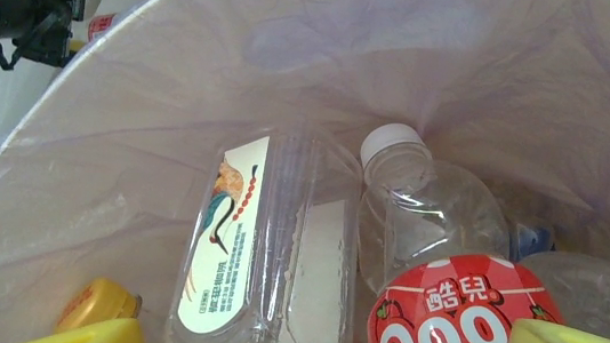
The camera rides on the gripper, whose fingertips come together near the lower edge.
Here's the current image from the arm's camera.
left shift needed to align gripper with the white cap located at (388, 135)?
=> no
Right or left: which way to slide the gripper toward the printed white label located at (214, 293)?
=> left
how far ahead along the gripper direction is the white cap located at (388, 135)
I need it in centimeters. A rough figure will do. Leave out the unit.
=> 12
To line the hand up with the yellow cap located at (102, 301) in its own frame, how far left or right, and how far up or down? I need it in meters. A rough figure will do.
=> left: 0.09, then down: 0.05
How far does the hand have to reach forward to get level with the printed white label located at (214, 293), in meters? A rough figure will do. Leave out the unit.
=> 0.05
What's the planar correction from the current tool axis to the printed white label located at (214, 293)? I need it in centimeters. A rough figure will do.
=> left: 4, then down: 3
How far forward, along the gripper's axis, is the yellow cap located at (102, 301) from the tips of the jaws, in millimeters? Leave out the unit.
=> 65
